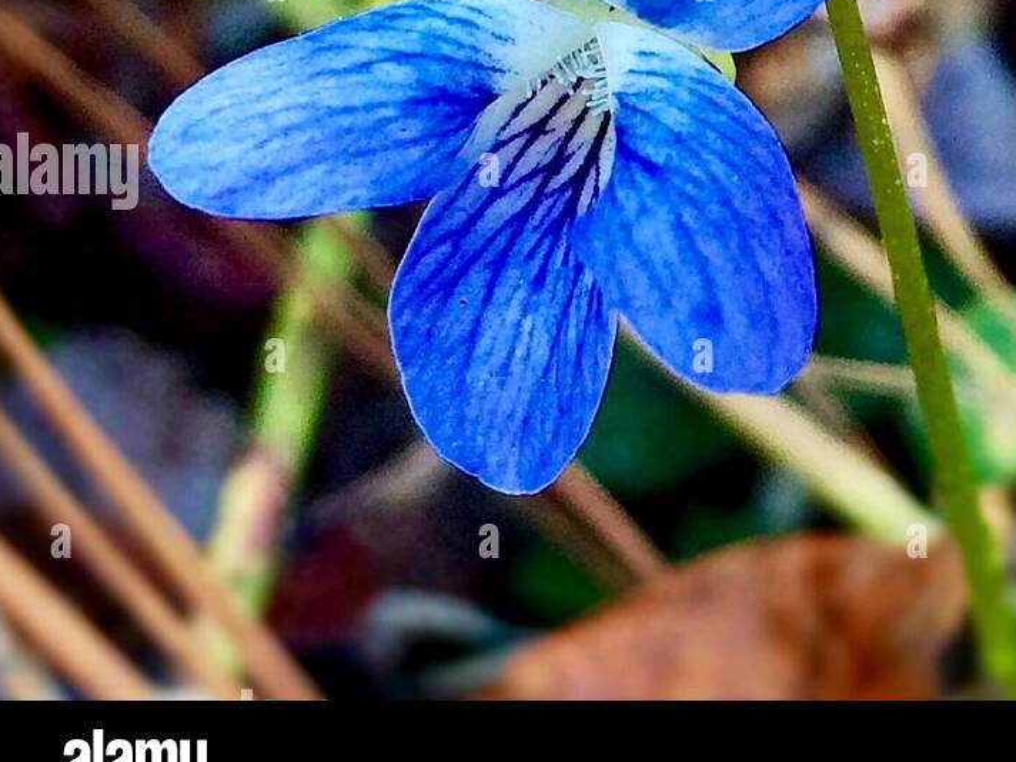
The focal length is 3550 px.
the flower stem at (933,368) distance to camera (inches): 3.8
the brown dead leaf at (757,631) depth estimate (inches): 4.3
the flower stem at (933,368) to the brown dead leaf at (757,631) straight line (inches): 0.7
